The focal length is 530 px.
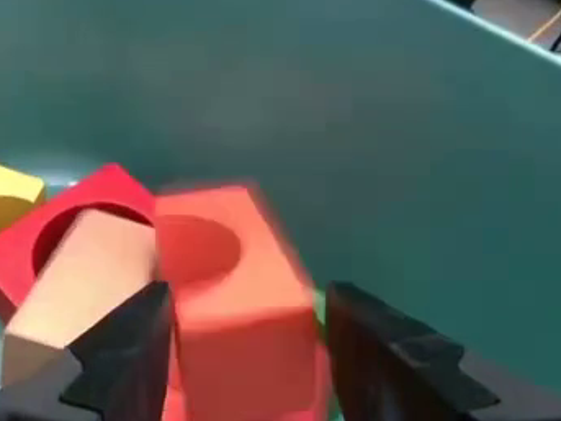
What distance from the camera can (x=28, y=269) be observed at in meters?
0.15

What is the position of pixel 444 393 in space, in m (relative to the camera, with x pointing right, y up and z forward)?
(0.019, -0.022, 0.067)

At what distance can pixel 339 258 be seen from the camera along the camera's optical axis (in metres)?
0.19

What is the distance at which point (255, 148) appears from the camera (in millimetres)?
178

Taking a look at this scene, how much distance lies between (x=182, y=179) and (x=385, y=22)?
0.307ft

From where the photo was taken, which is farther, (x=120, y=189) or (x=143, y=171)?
(x=143, y=171)

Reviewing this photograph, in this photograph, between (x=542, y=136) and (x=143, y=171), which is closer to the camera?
(x=542, y=136)

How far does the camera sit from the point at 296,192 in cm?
18.3

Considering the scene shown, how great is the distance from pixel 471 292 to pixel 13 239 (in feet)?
0.48

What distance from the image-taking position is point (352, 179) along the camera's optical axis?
173 millimetres

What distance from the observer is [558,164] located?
0.483 feet

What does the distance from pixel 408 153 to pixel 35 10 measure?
124 millimetres

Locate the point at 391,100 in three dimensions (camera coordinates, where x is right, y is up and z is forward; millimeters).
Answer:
(30, 30, 152)

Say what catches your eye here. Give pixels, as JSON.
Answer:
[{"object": "red arch block", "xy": [226, 297]}]

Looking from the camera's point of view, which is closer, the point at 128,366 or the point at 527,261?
the point at 128,366

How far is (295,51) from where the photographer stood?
0.503ft

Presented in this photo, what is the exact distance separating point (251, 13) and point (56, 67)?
74 millimetres

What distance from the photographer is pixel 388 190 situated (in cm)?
17.1
